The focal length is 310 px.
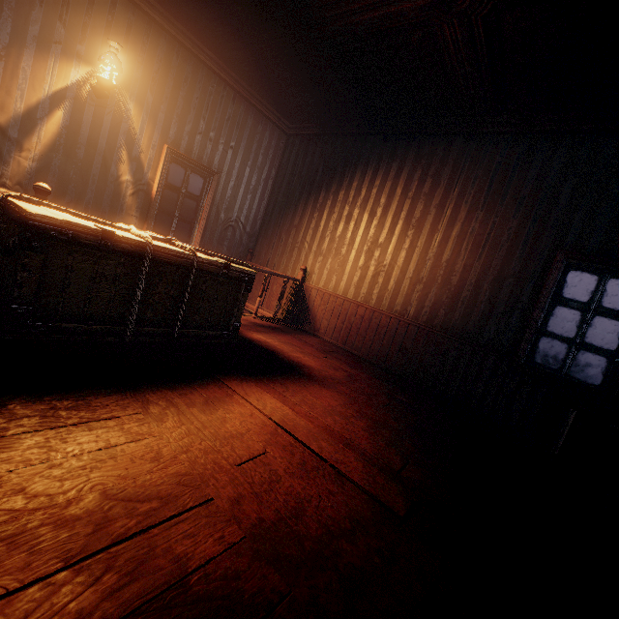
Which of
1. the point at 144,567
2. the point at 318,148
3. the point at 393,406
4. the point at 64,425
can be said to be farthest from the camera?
the point at 318,148

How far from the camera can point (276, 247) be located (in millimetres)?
6707

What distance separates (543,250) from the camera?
395cm

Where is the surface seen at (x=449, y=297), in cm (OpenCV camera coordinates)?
(206, -18, 455)

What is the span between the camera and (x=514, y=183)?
166 inches

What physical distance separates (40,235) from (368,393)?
10.5 ft

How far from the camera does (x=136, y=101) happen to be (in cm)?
457

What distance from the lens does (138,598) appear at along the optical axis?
930 mm

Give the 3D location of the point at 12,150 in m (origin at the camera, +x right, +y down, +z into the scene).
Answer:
(-3.64, -1.95, 3.79)

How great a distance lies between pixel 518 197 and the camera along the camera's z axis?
4160 millimetres

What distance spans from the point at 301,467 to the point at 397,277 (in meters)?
3.86

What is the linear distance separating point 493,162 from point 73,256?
5.12 m

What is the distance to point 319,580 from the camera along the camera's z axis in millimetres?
1165

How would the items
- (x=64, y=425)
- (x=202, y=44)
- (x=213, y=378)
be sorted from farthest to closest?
1. (x=202, y=44)
2. (x=213, y=378)
3. (x=64, y=425)

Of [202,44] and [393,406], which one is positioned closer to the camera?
[393,406]

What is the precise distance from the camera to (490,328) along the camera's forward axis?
4207 millimetres

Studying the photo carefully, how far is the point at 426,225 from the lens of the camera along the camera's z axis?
4.86m

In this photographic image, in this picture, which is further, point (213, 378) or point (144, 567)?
point (213, 378)

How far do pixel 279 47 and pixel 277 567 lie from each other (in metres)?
5.70

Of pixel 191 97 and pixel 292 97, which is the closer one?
pixel 191 97

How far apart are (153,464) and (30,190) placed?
449 cm

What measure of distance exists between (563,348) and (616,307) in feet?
7.58

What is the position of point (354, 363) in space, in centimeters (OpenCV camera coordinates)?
(68, 81, 466)
